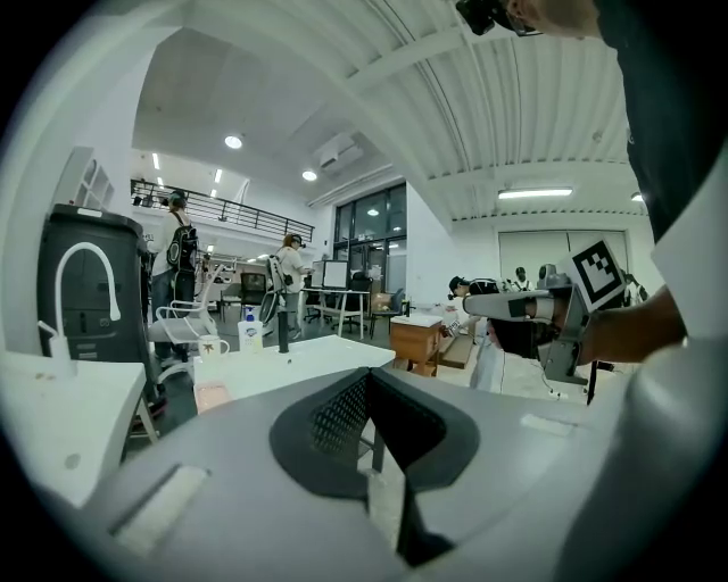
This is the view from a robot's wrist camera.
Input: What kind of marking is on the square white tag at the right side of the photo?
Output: a black-and-white blocky marker pattern
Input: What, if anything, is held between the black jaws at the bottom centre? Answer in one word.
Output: Nothing
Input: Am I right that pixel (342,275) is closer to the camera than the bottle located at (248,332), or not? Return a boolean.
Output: false
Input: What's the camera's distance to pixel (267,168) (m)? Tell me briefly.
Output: Depth: 4.92 meters.
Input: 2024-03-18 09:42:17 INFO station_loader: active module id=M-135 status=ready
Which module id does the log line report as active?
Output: M-135
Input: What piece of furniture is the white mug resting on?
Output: The white mug is on a white table.
